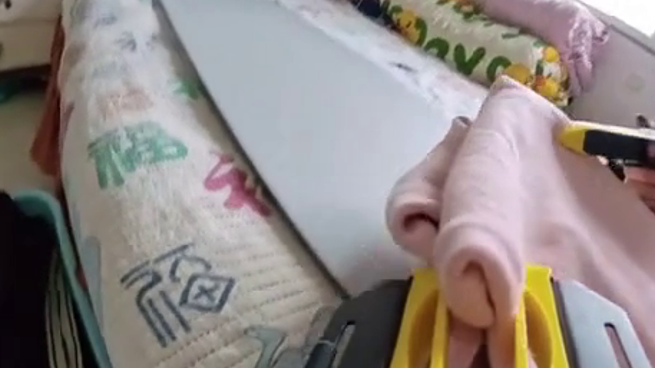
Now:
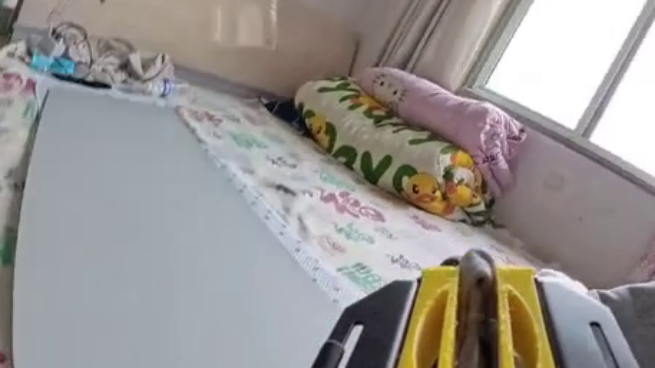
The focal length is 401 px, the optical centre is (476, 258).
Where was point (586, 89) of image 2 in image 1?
out of view
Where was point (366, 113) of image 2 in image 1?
[455, 9]
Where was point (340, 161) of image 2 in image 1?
[432, 52]
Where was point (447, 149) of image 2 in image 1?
[539, 44]
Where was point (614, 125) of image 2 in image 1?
out of view
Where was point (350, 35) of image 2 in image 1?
out of view
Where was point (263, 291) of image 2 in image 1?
[433, 133]
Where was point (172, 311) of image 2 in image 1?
[374, 136]
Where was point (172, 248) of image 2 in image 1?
[346, 95]
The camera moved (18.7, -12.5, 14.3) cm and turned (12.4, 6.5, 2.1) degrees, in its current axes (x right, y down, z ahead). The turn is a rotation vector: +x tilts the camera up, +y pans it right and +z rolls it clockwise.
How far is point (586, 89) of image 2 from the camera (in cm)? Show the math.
Same point in image 1: out of view, so can't triangulate
Depth: about 236.0 cm
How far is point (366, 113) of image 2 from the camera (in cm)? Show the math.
Same point in image 1: (455, 9)
Lens distortion: too large to triangulate
Depth: about 192.5 cm
